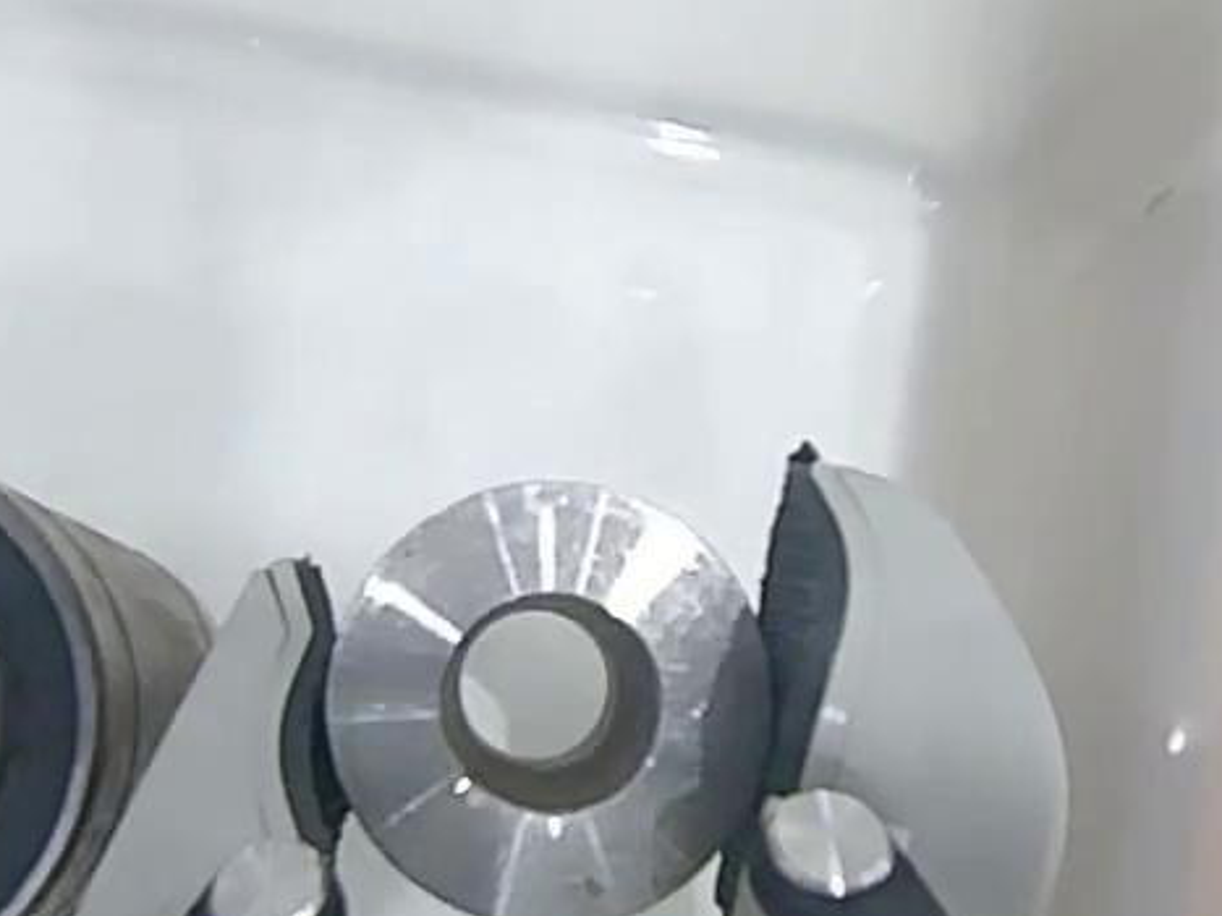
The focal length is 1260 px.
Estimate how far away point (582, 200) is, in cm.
19.1
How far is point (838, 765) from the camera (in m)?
0.10
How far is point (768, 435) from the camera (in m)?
0.19
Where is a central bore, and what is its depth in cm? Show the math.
Position in the image: (548, 692)
Opposite edges: (550, 595), (550, 812)
Apparent span = 812 - 595 = 217 px
True span ≈ 1.9 cm
Distance = focal length * true span / apparent span = 1260 * 1.9 / 217 = 11.0 cm
